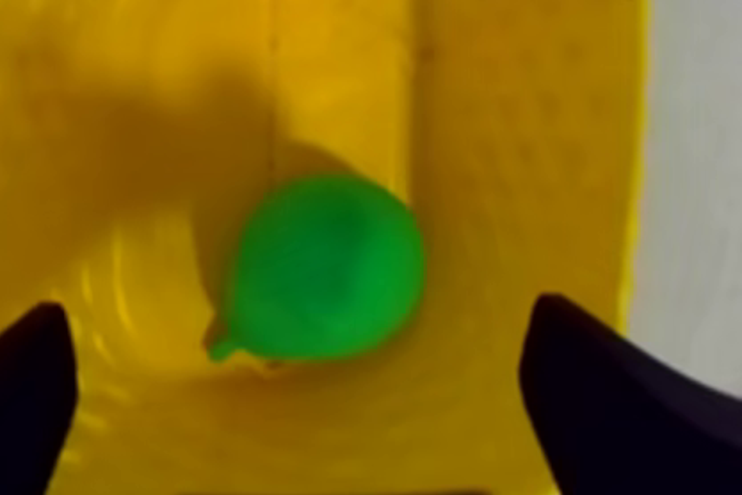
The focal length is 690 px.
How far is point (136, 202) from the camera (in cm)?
27.0
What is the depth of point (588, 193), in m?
0.187
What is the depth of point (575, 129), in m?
0.192
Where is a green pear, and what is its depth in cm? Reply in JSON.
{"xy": [319, 267], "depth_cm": 26.7}
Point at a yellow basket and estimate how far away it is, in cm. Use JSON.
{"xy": [15, 72], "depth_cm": 20.0}
